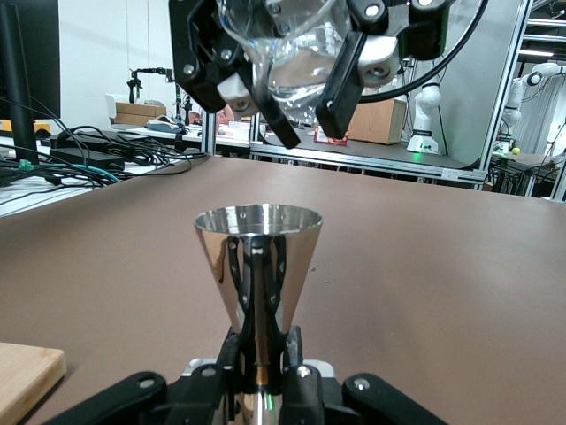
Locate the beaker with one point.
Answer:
[292,54]

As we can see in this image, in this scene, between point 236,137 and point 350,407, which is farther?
point 236,137

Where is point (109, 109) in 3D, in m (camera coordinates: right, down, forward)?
(-1.189, -0.719, 2.287)

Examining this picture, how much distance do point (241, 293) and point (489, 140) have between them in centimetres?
190.4

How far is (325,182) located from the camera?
995 mm

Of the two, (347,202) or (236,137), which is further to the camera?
(236,137)

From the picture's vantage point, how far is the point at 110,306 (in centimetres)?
31.5

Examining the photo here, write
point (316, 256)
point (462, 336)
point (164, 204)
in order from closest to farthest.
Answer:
point (462, 336) < point (316, 256) < point (164, 204)

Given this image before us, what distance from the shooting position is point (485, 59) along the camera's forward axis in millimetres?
1864

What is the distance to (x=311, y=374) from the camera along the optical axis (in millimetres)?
117

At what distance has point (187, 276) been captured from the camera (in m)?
0.386

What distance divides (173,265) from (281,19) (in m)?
0.300

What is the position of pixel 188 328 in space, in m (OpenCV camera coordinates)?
(-0.085, 0.098, 0.299)

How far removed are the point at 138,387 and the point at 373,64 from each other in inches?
7.48

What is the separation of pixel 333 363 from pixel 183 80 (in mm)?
238

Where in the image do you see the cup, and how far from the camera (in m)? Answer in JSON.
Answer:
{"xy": [258, 257], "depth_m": 0.102}

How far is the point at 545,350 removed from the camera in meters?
0.320

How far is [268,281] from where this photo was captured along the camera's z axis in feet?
0.347

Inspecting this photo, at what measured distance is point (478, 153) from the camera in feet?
5.745
